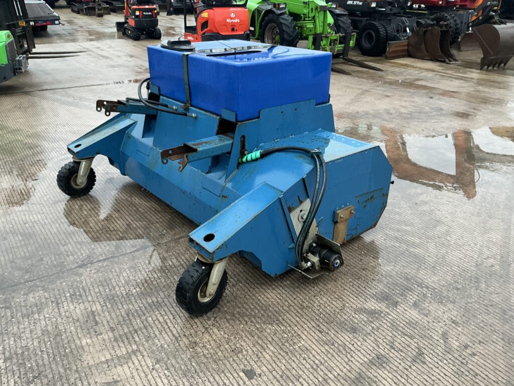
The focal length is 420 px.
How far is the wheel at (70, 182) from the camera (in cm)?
345.7
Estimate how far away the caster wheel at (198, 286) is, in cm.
220.0
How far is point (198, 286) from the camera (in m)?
2.151
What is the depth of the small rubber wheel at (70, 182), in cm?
345.7
